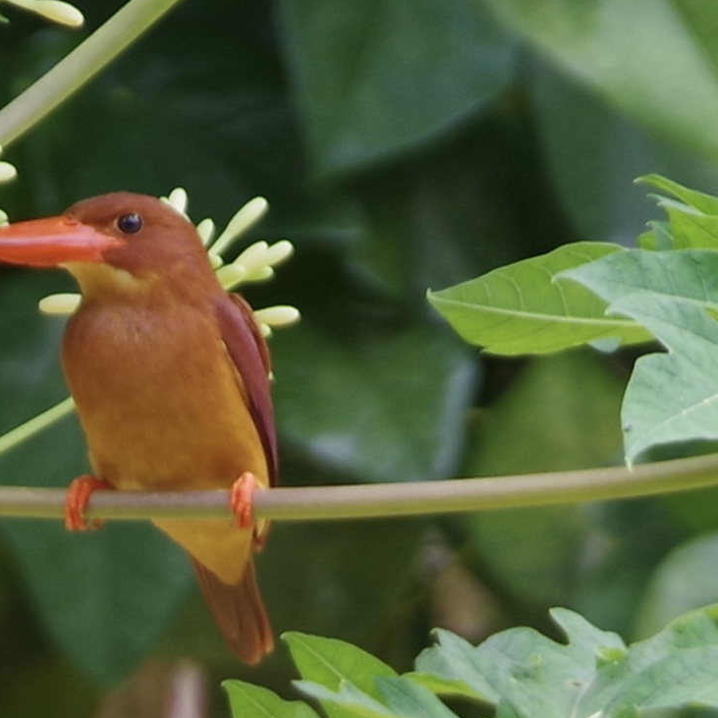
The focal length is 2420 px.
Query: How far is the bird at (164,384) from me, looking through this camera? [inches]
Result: 36
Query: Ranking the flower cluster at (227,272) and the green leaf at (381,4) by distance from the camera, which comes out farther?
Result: green leaf
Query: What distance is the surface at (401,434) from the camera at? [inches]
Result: 48
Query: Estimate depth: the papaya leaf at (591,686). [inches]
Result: 29
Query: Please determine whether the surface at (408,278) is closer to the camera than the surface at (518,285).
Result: no
